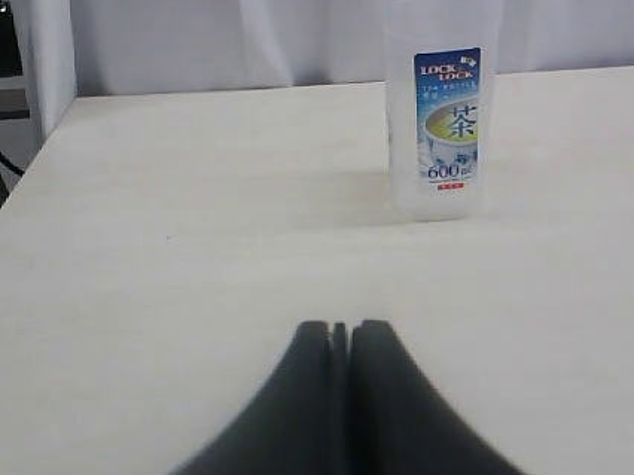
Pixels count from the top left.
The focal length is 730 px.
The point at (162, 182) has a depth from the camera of 55.1 cm.
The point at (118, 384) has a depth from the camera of 38.6 cm.
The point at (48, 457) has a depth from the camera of 35.2 cm.
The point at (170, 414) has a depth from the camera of 36.6 cm.
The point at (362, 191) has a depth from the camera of 52.0 cm.
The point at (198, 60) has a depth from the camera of 66.4 cm.
